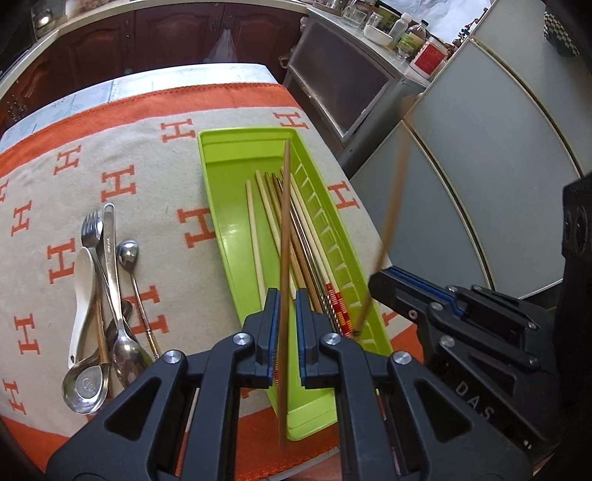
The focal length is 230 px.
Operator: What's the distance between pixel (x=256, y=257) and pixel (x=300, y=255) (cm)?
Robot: It comes to 4.5 cm.
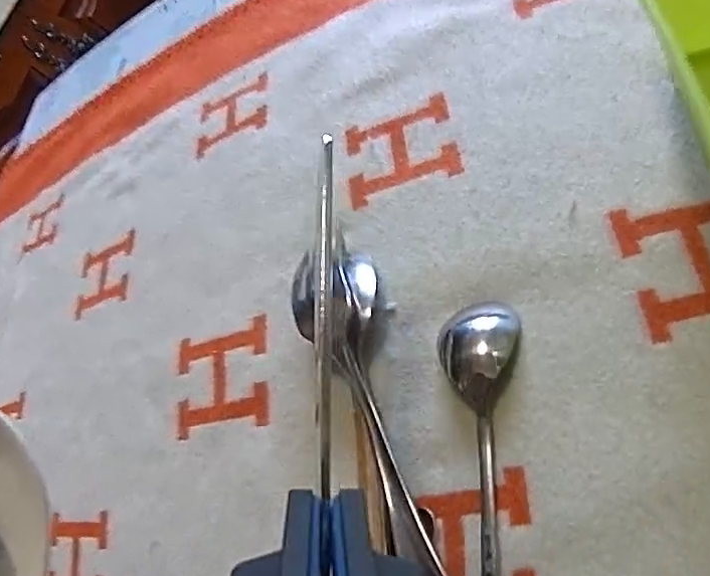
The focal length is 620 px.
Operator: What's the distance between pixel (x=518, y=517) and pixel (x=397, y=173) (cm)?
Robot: It comes to 13.3 cm.
